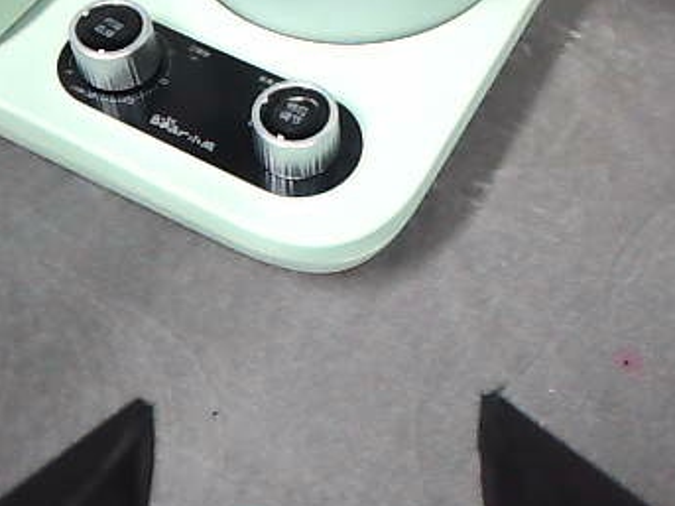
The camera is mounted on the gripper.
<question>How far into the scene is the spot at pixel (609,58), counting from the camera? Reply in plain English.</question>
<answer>I'd estimate 17.4 inches.</answer>
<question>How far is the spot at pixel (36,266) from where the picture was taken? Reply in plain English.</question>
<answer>15.0 inches from the camera.</answer>
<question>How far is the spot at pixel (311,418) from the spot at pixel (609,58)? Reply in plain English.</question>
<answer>~9.3 inches</answer>
